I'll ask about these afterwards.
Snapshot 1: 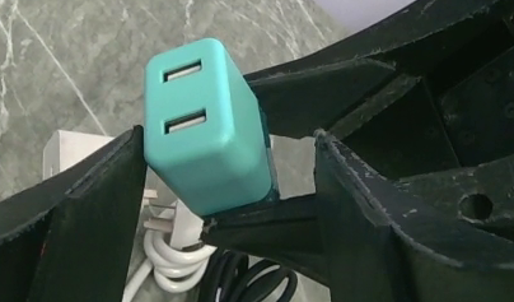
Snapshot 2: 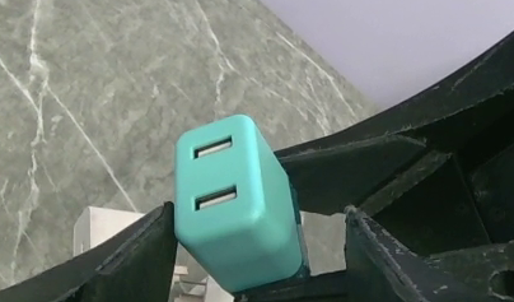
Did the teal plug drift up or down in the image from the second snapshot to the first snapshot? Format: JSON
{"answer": "up"}
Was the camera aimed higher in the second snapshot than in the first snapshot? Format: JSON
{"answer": "yes"}
